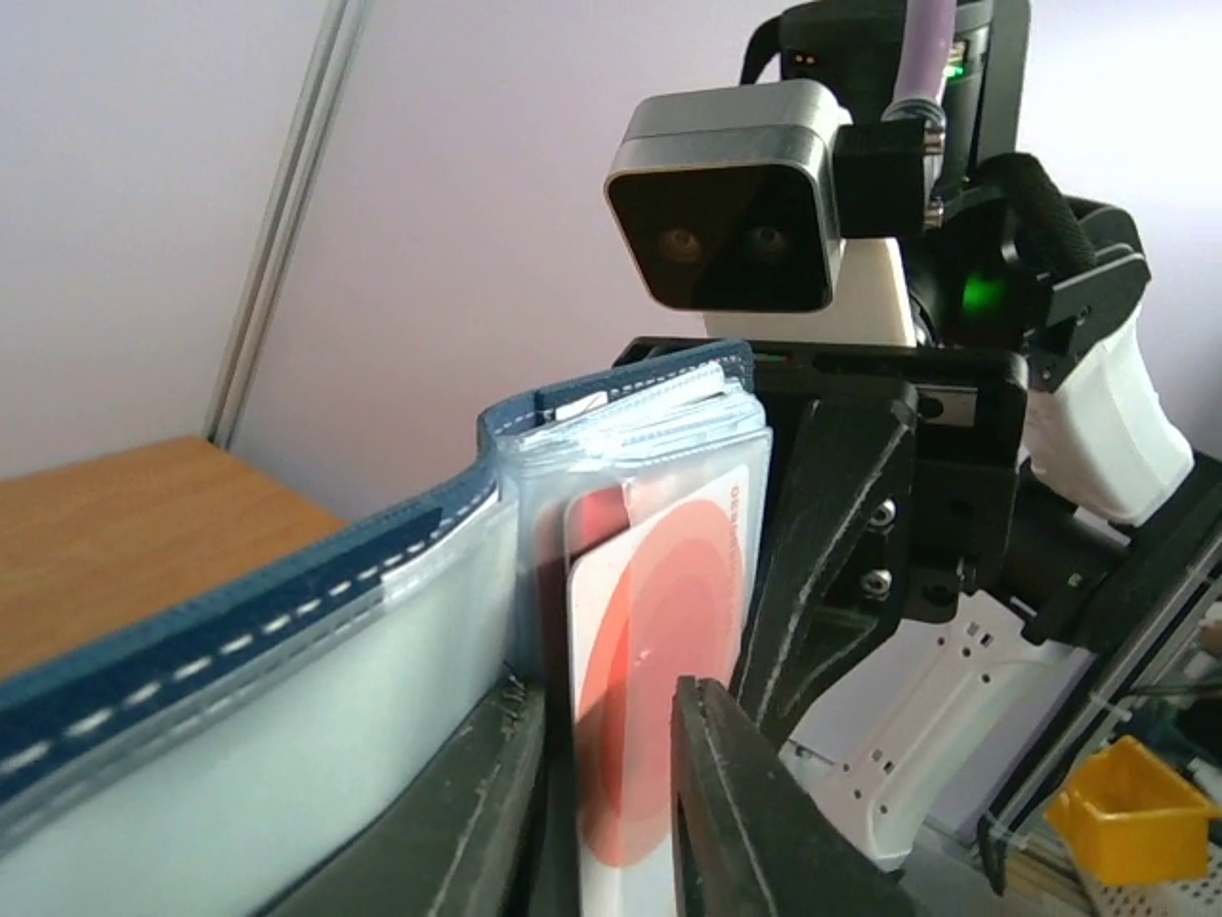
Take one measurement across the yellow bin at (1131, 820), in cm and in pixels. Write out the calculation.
Real span ≈ 13.8 cm
Edges: (1096, 877), (1179, 775)
Span in the image = √((1179 - 1096)² + (877 - 775)²) = 132 px
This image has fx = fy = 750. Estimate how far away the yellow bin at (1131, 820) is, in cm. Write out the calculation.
Depth = focal length × real span / span in the image = 750 × 13.8 / 132 = 78.4 cm
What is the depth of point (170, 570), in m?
0.676
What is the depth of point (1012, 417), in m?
0.168
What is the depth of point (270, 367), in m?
0.906
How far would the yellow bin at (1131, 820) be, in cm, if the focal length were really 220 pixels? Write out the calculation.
Depth = focal length × real span / span in the image = 220 × 13.8 / 132 = 23.0 cm
